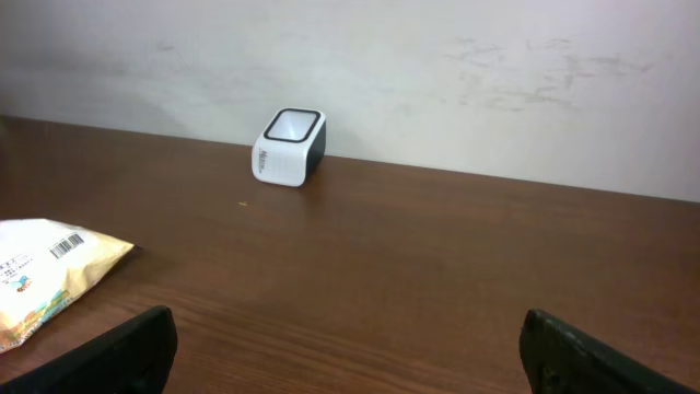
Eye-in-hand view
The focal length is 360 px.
pixel (66, 293) z distance from camera:
12.3 inches.
3D distance between pixel (189, 136) and pixel (220, 23):
9.4 inches.
Euclidean distance pixel (199, 51) to pixel (66, 293):
18.7 inches.
depth at pixel (420, 231):
17.6 inches.
farther object (pixel (220, 23) | pixel (621, 49)):
Pixel (220, 23).
depth reading for pixel (199, 51):
25.0 inches.
pixel (324, 44) depth (from camera):
22.4 inches.
pixel (189, 136) distance from viewpoint:
28.7 inches.
